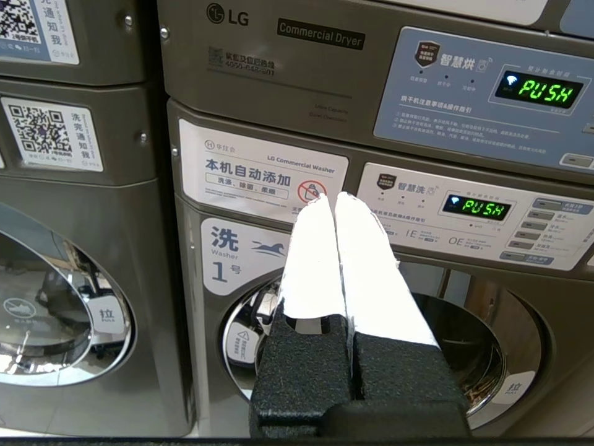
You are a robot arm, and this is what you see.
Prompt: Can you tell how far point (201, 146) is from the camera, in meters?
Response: The camera is 0.44 m from point (201, 146).

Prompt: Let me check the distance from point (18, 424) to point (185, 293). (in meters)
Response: Close to 0.74 m.

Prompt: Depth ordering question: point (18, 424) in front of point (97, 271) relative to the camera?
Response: no

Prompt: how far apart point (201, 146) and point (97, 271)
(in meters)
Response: They're about 0.32 m apart.

